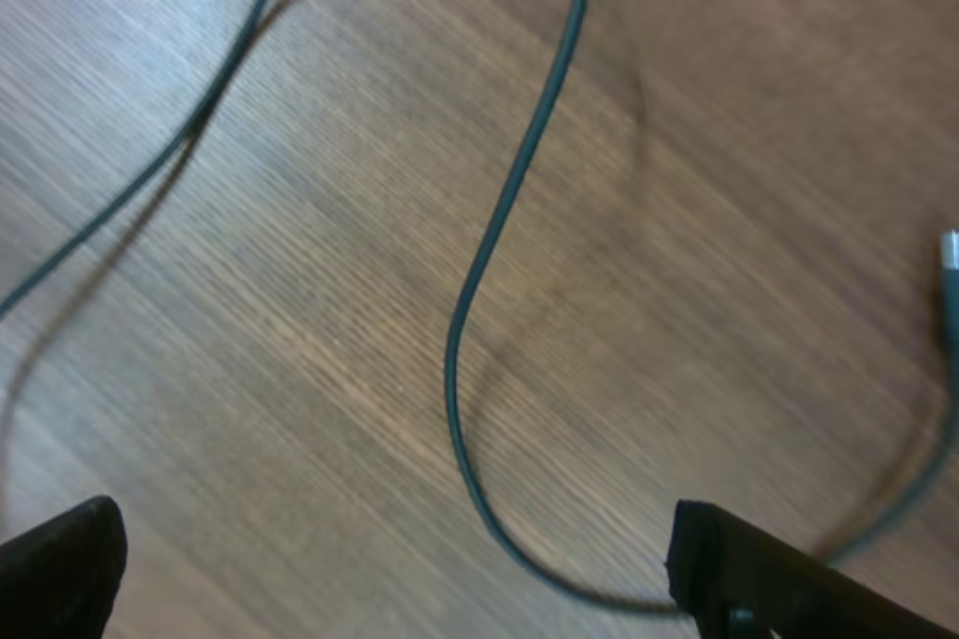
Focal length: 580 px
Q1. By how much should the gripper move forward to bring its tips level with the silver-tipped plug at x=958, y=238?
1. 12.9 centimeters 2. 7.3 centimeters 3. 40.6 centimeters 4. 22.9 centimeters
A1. 1. 12.9 centimeters

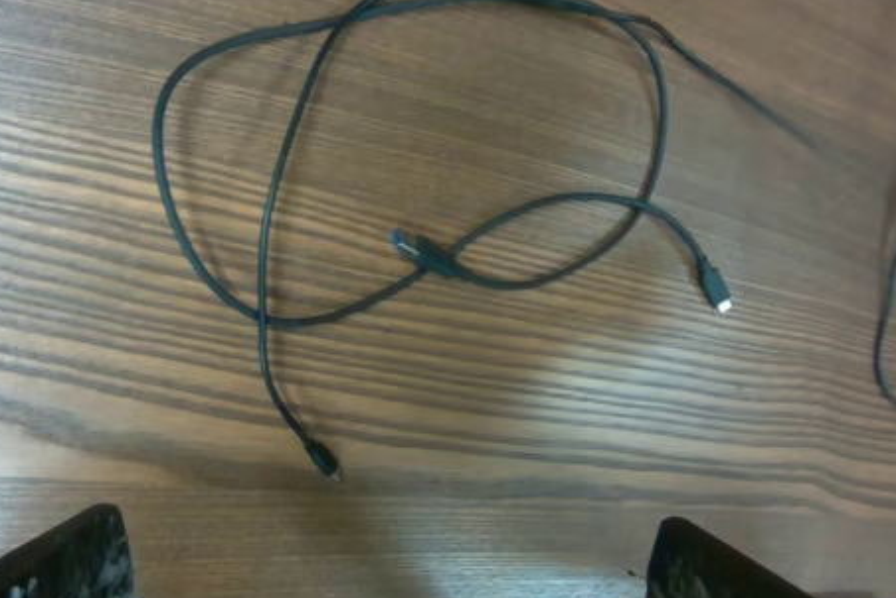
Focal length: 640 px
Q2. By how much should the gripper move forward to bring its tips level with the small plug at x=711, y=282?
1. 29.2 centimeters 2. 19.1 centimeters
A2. 1. 29.2 centimeters

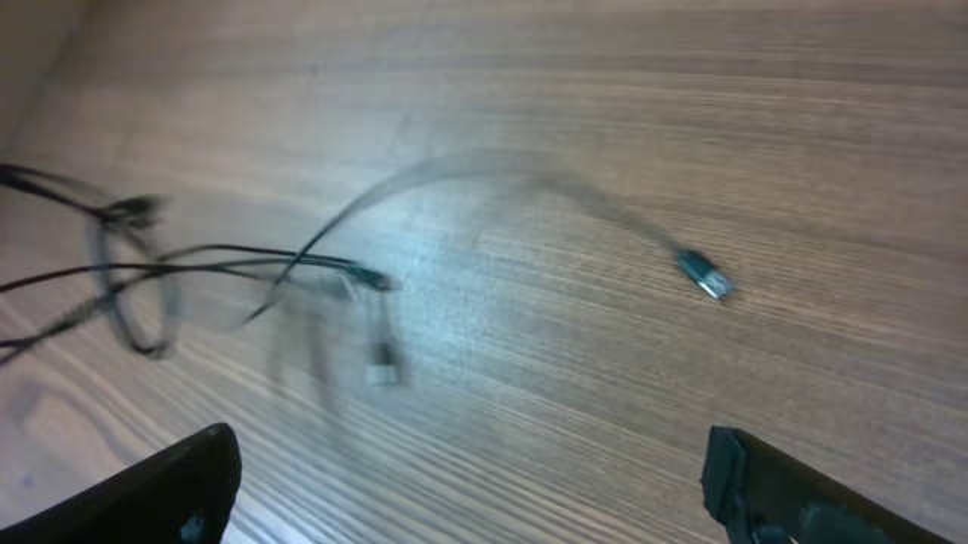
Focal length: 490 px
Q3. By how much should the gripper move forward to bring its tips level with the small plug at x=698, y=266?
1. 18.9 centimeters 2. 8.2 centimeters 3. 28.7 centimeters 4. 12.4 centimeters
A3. 1. 18.9 centimeters

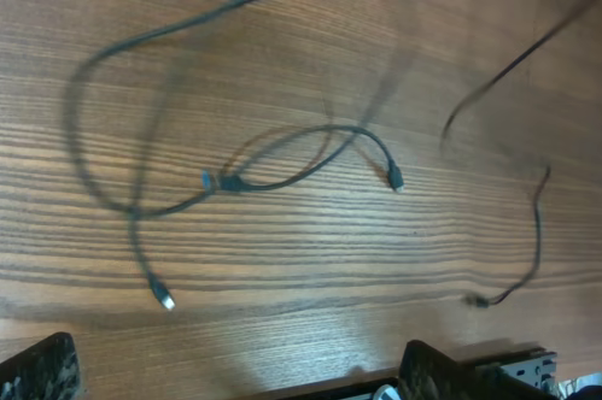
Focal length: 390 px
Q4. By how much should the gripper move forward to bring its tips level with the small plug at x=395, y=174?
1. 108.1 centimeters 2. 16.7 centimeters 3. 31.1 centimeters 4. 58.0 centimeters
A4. 3. 31.1 centimeters

